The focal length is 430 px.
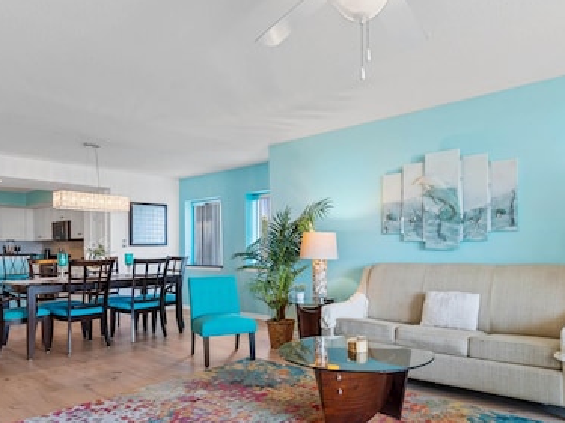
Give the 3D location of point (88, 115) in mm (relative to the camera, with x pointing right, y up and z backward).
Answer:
(-2049, 994, -4569)

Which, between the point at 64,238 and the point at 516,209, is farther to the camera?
the point at 64,238

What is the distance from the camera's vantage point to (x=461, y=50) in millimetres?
3321

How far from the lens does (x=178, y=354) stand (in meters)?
4.47

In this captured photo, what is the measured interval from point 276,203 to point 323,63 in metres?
2.66

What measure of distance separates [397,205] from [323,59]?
1.91 metres

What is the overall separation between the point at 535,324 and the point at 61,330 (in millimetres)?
5896

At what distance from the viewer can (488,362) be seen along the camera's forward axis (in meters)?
3.12

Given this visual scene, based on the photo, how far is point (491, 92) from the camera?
4.19 meters

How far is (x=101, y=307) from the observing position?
4837 millimetres

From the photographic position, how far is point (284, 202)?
583 cm

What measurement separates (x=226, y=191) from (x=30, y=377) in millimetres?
4505

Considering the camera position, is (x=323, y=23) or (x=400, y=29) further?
(x=323, y=23)

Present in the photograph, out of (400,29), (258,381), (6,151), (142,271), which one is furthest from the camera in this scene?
(142,271)

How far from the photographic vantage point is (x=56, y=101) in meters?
4.14

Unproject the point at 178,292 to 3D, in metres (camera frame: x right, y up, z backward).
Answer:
(-1.40, -1.10, -5.64)

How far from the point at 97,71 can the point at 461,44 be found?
2.77 meters

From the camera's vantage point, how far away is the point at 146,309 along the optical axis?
5.20 meters

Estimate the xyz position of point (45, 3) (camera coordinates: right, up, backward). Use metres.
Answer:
(-1.38, 1.19, -2.58)

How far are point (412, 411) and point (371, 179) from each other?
270cm

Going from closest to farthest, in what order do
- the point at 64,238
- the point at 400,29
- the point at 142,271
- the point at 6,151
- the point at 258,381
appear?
1. the point at 400,29
2. the point at 258,381
3. the point at 6,151
4. the point at 142,271
5. the point at 64,238

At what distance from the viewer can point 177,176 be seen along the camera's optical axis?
829cm

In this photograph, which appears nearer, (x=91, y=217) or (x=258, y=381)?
(x=258, y=381)
